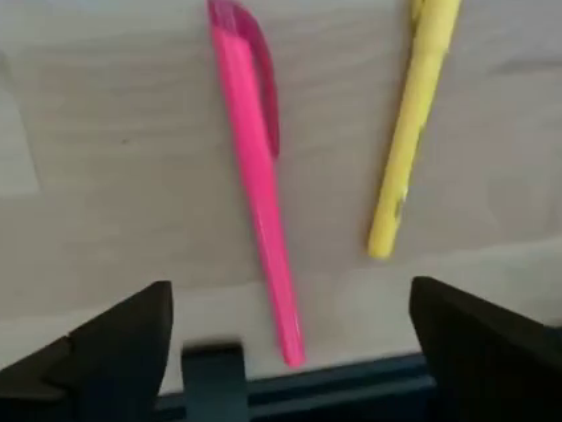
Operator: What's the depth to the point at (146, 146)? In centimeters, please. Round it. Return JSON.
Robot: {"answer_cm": 15}
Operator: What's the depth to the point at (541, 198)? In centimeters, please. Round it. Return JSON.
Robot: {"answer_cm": 18}
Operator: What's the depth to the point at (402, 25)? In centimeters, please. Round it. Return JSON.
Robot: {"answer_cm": 15}
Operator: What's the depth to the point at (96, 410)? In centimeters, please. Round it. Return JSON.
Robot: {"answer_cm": 6}
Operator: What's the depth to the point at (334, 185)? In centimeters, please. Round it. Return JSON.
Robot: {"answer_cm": 16}
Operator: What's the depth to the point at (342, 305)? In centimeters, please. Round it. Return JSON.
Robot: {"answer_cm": 18}
